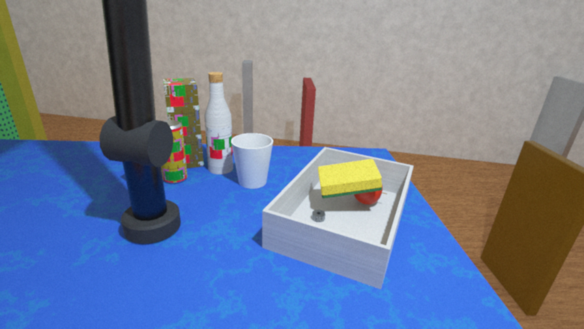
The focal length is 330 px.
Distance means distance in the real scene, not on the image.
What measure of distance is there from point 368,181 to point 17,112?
2168mm

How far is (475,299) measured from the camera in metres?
0.475

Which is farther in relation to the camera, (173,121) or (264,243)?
(173,121)

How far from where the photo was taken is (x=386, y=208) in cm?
67.8

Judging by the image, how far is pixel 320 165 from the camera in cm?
74.9

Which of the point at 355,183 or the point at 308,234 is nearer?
the point at 308,234

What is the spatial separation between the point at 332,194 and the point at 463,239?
1730mm

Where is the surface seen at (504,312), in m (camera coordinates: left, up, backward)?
(-0.296, -0.206, -0.458)

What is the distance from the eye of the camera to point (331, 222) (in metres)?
0.626

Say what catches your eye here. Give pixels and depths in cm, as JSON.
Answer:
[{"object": "sponge", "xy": [349, 178], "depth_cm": 61.6}, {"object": "cup", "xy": [252, 158], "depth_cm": 68.9}, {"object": "gear", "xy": [318, 216], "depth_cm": 61.9}, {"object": "bottle", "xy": [218, 128], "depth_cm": 73.6}]

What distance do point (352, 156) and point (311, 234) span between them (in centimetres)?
29.5

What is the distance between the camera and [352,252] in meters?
0.481

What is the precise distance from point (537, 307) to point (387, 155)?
1208mm

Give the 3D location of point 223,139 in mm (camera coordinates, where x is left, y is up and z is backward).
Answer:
(157, 57, -751)

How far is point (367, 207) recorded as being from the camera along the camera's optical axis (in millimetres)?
677

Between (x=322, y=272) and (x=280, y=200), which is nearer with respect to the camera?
(x=322, y=272)

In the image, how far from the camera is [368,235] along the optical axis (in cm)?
59.5

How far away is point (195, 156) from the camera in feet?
2.619
